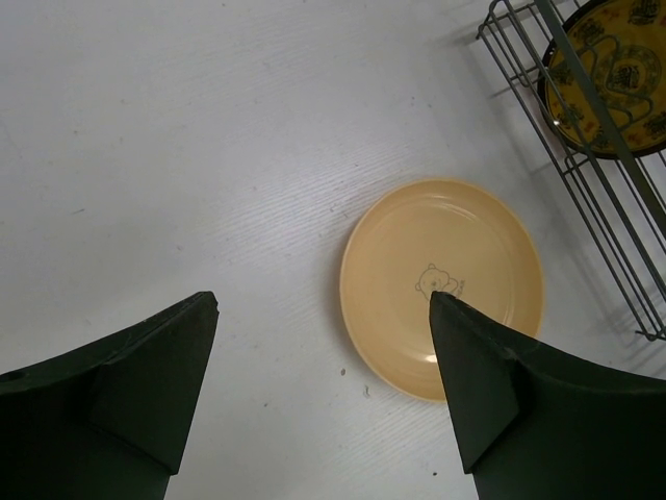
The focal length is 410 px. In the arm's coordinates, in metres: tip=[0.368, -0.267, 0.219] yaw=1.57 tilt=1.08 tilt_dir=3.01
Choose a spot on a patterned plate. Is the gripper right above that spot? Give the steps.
Patterned plate: pixel (618, 35)
Going straight down, the gripper lands at: (273, 315)
Gap right in the picture ≈ 0.300 m
Gap up in the picture ≈ 0.248 m
Picture right, in the arm's axes = (cos(yaw), sin(yaw)) = (cos(1.57), sin(1.57)) = (0.001, 1.000)
Picture up, in the arm's axes = (-sin(yaw), cos(yaw)) = (-1.000, 0.001)
Move = gap right · picture right + gap up · picture up = 0.300 · (0.001, 1.000) + 0.248 · (-1.000, 0.001) = (-0.248, 0.300) m
Target = tip + move = (0.368, -0.267) + (-0.248, 0.300) = (0.120, 0.033) m
Length of the move = √((-0.248)² + 0.300²) = 0.389 m
Lined up (within 0.02 m)? 0.389 ≥ 0.02, so no
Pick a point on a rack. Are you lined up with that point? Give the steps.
Rack: pixel (605, 182)
Going straight down, the gripper lands at: (273, 315)
Gap right in the picture ≈ 0.321 m
Gap up in the picture ≈ 0.127 m
Picture right, in the arm's axes = (cos(yaw), sin(yaw)) = (cos(1.57), sin(1.57)) = (0.001, 1.000)
Picture up, in the arm's axes = (-sin(yaw), cos(yaw)) = (-1.000, 0.001)
Move = gap right · picture right + gap up · picture up = 0.321 · (0.001, 1.000) + 0.127 · (-1.000, 0.001) = (-0.127, 0.321) m
Target = tip + move = (0.368, -0.267) + (-0.127, 0.321) = (0.241, 0.054) m
Length of the move = √((-0.127)² + 0.321²) = 0.345 m
Lined up (within 0.02 m)? 0.345 ≥ 0.02, so no
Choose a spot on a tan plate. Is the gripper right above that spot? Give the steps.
Tan plate: pixel (442, 234)
Going straight down, the gripper lands at: (273, 315)
Gap right in the picture ≈ 0.158 m
Gap up in the picture ≈ 0.075 m
Picture right, in the arm's axes = (cos(yaw), sin(yaw)) = (cos(1.57), sin(1.57)) = (0.001, 1.000)
Picture up, in the arm's axes = (-sin(yaw), cos(yaw)) = (-1.000, 0.001)
Move = gap right · picture right + gap up · picture up = 0.158 · (0.001, 1.000) + 0.075 · (-1.000, 0.001) = (-0.075, 0.158) m
Target = tip + move = (0.368, -0.267) + (-0.075, 0.158) = (0.293, -0.109) m
Length of the move = √((-0.075)² + 0.158²) = 0.175 m
Lined up (within 0.02 m)? 0.175 ≥ 0.02, so no
